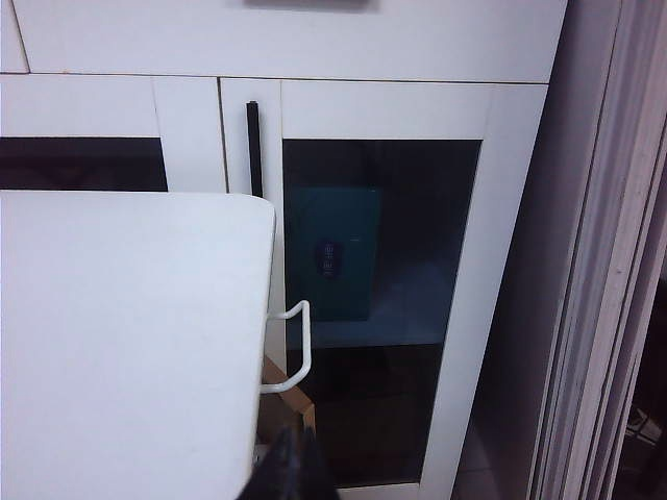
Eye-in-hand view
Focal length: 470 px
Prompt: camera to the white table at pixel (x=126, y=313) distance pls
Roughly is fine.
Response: 13 inches

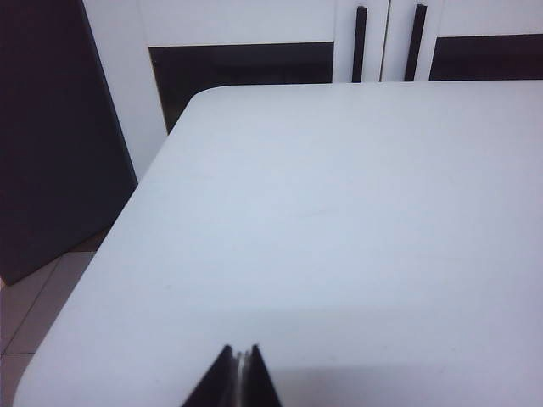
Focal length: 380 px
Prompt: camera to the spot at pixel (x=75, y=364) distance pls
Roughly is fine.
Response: 8 inches

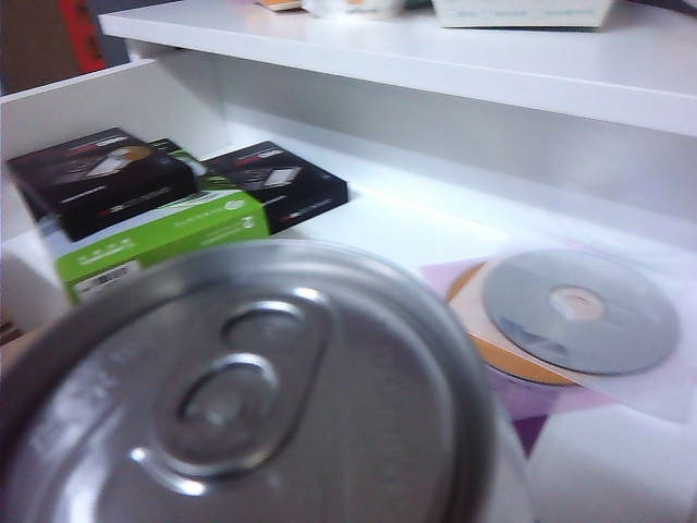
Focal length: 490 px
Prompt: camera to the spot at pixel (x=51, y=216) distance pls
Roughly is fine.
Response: 13 inches

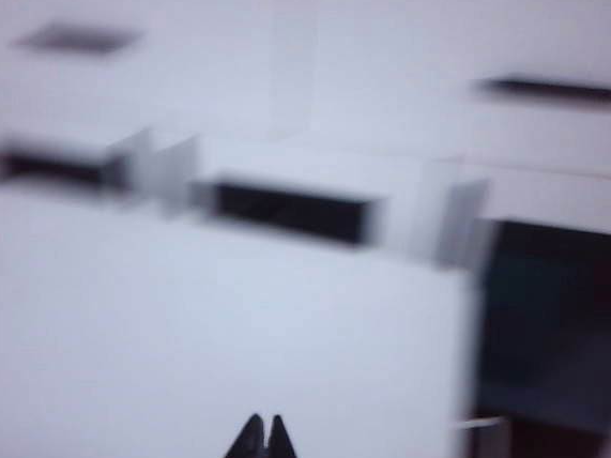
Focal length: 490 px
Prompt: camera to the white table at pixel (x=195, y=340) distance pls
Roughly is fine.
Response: 19 inches

